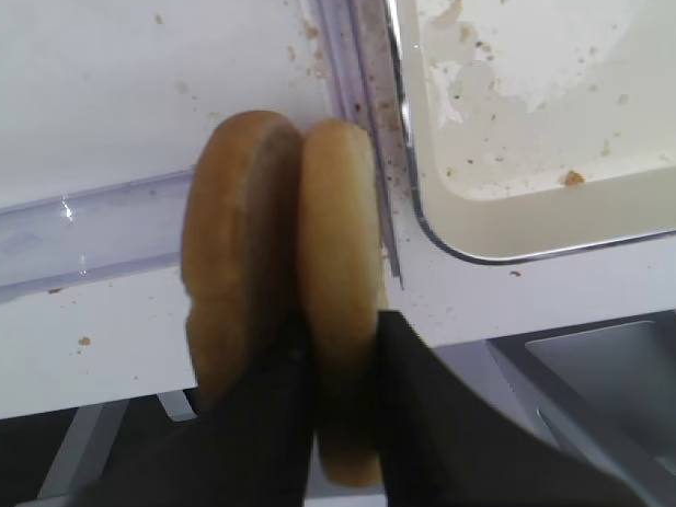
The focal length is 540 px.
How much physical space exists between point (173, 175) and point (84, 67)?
0.041 metres

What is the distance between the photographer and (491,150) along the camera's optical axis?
0.582ft

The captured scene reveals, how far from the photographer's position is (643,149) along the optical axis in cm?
17.9

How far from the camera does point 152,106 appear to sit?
16.7 cm

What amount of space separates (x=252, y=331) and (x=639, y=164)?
0.149 meters

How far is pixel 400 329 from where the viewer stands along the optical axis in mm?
106

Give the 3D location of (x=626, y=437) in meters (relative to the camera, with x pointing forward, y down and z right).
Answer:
(0.323, 0.108, 0.169)

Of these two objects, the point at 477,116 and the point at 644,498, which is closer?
the point at 477,116

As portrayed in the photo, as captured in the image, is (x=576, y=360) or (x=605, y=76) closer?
(x=605, y=76)

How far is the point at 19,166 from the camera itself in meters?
0.178

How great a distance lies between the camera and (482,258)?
0.566 feet

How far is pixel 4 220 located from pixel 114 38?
0.262ft

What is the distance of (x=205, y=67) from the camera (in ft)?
0.526

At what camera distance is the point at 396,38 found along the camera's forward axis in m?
0.137

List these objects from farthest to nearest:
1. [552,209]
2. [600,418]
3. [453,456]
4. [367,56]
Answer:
1. [600,418]
2. [552,209]
3. [367,56]
4. [453,456]

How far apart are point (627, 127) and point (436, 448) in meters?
0.150

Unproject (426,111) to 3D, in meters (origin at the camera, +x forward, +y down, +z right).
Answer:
(0.168, -0.045, 0.028)

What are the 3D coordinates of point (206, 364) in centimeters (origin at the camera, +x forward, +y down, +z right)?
(10.2, 2.1, -2.5)

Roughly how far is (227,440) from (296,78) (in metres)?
0.121

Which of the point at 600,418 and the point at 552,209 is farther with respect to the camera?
the point at 600,418

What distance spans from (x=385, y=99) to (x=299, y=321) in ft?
0.290

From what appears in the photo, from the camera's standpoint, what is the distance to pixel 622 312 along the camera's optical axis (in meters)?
0.224

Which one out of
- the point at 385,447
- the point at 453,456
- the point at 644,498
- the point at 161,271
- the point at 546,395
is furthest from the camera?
the point at 546,395
